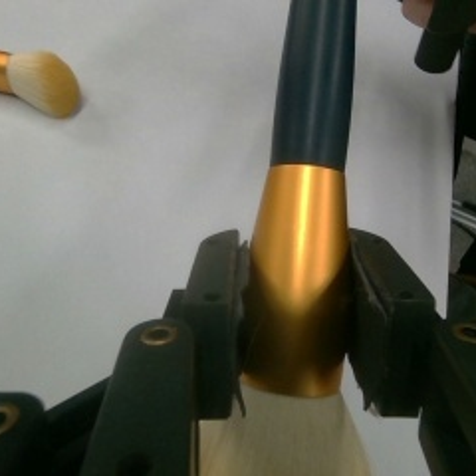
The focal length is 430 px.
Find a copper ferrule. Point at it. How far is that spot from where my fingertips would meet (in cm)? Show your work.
Where the fingertips would meet: pixel (286, 266), depth ≈ 11.4 cm
Copper ferrule: pixel (298, 284), depth ≈ 7.5 cm
Forward = object depth - fingertip depth = 7.5 - 11.4 = -3.9 cm
Right of the fingertips ≈ -0.1 cm
Down from the fingertips ≈ 0.1 cm
Total distance = sqrt(forward^2 + right^2 + down^2) = sqrt((-3.9)^2 + (-0.1)^2 + 0.1^2) = 3.9 cm
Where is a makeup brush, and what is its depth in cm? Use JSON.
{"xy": [32, 76], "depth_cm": 21.5}
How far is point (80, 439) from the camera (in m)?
0.064
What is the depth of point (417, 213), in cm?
26.6
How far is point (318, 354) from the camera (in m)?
0.077
